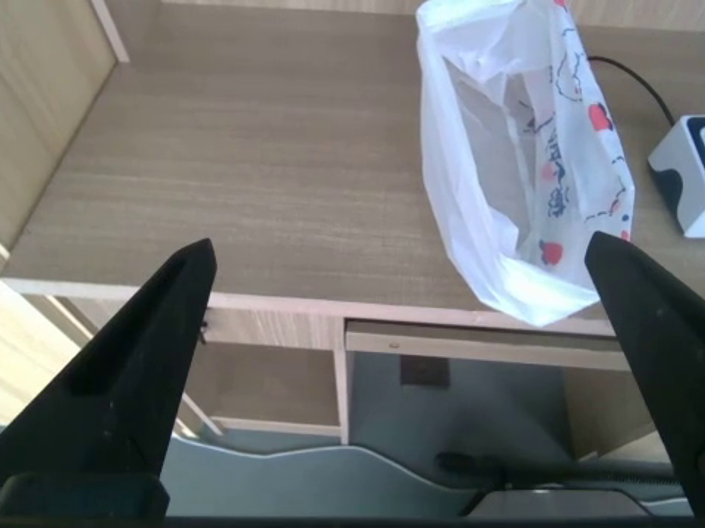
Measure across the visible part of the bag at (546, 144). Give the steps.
True span ~ 16.9 cm
Edge pixels: (424, 181), (613, 125)
Apparent span = sqrt((613 - 424)**2 + (181 - 125)**2) = 197 px
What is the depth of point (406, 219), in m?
0.484
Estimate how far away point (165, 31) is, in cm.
65.0
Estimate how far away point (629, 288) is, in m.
0.109
